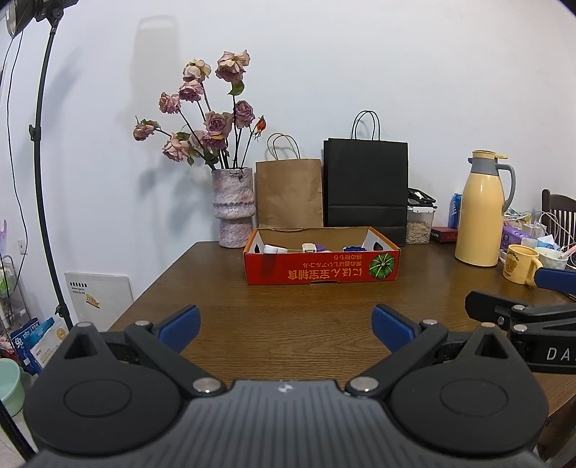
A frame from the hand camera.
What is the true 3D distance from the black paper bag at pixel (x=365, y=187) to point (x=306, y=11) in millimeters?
686
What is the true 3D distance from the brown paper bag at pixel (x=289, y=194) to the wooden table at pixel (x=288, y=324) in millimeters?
489
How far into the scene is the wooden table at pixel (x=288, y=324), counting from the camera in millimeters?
414
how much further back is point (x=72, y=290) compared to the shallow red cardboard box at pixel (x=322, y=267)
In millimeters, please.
442
